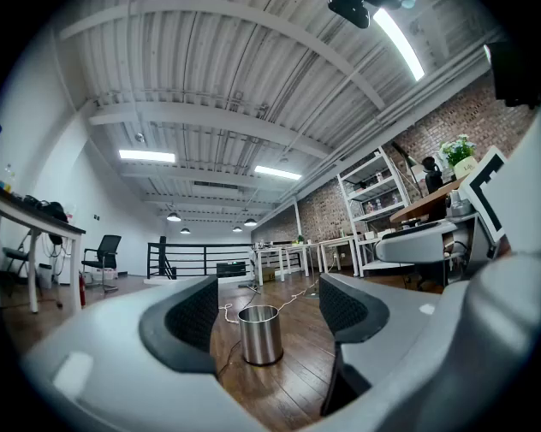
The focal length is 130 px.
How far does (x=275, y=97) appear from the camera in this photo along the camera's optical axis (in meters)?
1.674

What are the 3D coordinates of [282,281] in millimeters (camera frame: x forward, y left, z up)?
(2598, -247, -1399)

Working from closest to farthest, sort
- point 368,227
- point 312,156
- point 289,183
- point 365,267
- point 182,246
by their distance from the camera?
point 365,267, point 368,227, point 182,246, point 312,156, point 289,183

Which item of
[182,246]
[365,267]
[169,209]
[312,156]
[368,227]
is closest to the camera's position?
[365,267]

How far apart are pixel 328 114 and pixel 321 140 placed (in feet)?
2.345

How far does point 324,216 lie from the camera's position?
3413 millimetres

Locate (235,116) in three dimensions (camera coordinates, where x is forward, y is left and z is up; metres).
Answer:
(1.796, 0.581, 1.665)

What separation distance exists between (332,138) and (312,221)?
2.349 metres

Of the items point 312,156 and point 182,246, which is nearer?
point 182,246

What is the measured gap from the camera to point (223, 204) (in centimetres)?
503.7

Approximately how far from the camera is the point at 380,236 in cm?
170.1

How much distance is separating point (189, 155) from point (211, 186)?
1131mm

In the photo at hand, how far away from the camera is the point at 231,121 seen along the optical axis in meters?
1.744

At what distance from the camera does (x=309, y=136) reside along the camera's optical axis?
2525 mm

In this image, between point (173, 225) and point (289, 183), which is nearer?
point (289, 183)

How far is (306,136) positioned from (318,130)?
12.06 inches

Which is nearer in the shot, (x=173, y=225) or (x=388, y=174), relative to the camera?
(x=388, y=174)

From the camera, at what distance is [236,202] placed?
5.314 m

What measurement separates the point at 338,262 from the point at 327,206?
148.2 centimetres

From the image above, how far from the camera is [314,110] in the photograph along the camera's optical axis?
192.1 centimetres

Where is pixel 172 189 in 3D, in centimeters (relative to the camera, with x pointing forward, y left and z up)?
(379.2, 340.0, 90.8)

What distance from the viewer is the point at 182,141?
85.27 inches

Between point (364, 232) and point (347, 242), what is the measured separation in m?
0.534
